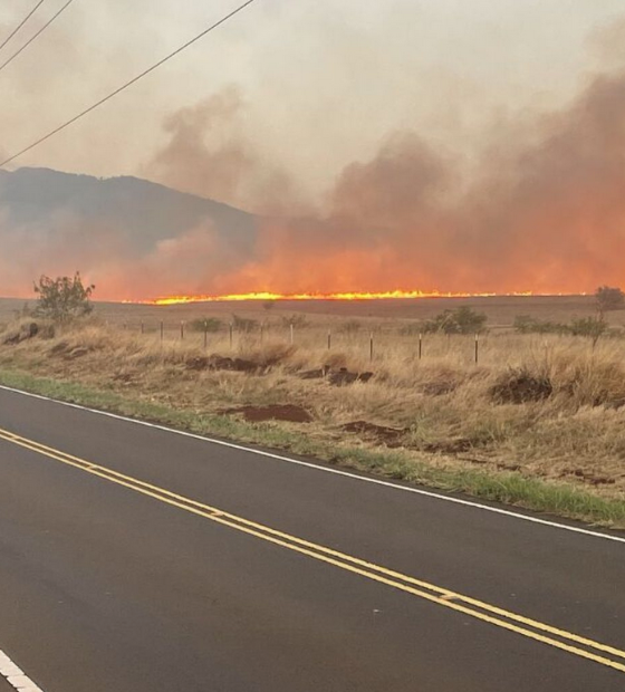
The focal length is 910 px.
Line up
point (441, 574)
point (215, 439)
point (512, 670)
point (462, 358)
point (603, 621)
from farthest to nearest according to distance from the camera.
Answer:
point (462, 358)
point (215, 439)
point (441, 574)
point (603, 621)
point (512, 670)

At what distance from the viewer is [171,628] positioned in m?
5.99

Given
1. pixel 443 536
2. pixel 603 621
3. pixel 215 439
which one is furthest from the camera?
pixel 215 439

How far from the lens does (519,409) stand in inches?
683

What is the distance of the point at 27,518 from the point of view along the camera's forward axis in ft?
30.3

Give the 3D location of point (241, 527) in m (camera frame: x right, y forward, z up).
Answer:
(-0.70, 8.98, -1.80)

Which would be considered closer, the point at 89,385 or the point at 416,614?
the point at 416,614

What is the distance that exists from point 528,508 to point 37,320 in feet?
132

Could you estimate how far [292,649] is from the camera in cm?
561

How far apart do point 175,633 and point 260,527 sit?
3.13 metres

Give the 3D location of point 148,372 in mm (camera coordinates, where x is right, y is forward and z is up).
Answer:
(-5125, 28453, -822)

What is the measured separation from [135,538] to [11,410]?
12.2 metres

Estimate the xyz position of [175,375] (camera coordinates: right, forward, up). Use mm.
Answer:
(-4095, 27188, -886)

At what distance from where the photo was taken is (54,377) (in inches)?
1193

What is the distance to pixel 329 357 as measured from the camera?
26.8 meters

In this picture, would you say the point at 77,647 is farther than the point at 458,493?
No

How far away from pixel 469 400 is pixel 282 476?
23.9 feet

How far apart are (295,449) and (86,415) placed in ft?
20.3

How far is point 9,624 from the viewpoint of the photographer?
6.02m

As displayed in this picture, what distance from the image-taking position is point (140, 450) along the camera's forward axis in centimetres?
1427

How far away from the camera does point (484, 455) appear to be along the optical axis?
580 inches

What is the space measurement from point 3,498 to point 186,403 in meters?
12.2
